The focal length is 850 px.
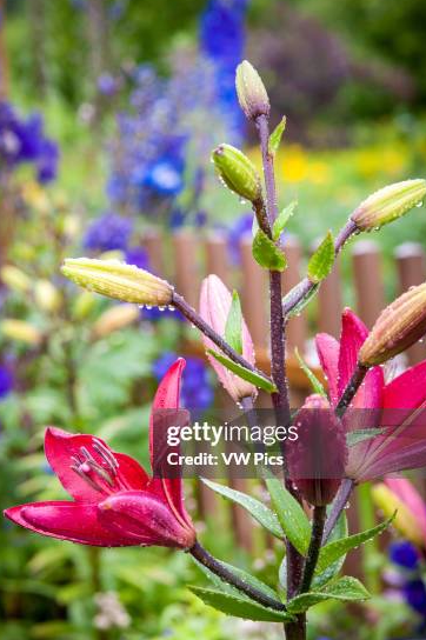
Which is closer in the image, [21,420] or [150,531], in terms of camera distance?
[150,531]

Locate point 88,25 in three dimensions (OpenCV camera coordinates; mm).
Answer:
(-504, -1197, 3471)

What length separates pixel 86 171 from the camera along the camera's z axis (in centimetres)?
246

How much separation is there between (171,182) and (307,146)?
7.58 m

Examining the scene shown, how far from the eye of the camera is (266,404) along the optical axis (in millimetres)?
1901

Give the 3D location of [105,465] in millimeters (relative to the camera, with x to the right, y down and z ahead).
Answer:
(-54, 73, 426)

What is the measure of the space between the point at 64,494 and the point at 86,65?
2.65m

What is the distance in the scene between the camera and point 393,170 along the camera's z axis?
703cm

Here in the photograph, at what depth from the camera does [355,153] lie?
8.59 metres

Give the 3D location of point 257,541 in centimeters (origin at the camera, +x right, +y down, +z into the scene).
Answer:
(11, 54, 207)

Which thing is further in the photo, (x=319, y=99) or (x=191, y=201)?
(x=319, y=99)

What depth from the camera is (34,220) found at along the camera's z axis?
8.33 ft

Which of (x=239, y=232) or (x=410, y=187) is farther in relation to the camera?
(x=239, y=232)

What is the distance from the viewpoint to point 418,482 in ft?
5.86

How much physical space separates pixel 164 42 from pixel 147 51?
0.88 ft

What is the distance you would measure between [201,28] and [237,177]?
3706mm

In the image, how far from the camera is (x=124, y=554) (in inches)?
65.3

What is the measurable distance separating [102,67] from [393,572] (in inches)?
129

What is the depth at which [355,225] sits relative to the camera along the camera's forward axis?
0.44 m

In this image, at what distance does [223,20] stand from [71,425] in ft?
9.19

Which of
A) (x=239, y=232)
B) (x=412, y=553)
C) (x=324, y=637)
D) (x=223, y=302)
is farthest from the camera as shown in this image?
(x=239, y=232)

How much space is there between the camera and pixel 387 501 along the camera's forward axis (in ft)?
2.24

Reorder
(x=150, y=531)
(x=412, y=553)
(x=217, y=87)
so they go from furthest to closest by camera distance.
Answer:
(x=217, y=87) > (x=412, y=553) > (x=150, y=531)
